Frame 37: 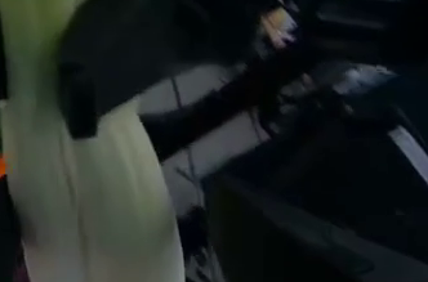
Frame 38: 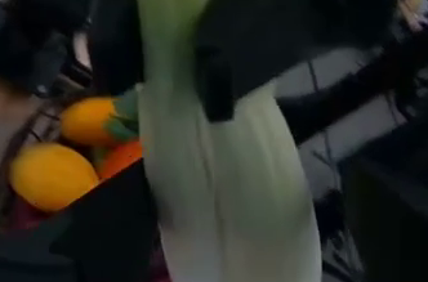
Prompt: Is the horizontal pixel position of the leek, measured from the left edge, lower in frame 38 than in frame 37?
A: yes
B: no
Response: B

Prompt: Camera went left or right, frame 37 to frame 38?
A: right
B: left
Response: B

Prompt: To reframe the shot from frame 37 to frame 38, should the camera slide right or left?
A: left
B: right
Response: A

